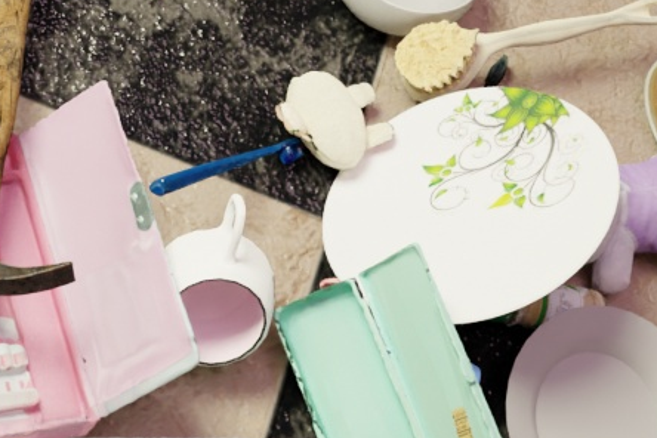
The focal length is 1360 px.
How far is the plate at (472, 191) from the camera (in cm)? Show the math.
Opposite edges: (324, 204), (618, 204)
Actual span across the view ≈ 22.4 cm
Span in the image = 618 − 324 = 294 px
Distance from the camera = focal length × actual span / span in the image = 1360 × 22.4 / 294 = 103.6 cm
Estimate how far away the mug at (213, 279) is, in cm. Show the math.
Opposite edges: (240, 195), (202, 365)
Actual span across the view ≈ 12.2 cm
Span in the image = √((240 − 202)² + (365 − 195)²) = 174 px
Distance from the camera = focal length × actual span / span in the image = 1360 × 12.2 / 174 = 95.4 cm
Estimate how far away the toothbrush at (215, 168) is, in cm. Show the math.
Opposite edges: (151, 192), (303, 147)
Actual span across the view ≈ 11.7 cm
Span in the image = √((303 − 151)² + (192 − 147)²) = 159 px
Distance from the camera = focal length × actual span / span in the image = 1360 × 11.7 / 159 = 100.1 cm
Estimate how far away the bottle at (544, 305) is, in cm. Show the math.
Opposite edges: (497, 322), (597, 290)
Actual span across the view ≈ 8.2 cm
Span in the image = √((597 − 497)² + (322 − 290)²) = 105 px
Distance from the camera = focal length × actual span / span in the image = 1360 × 8.2 / 105 = 106.2 cm
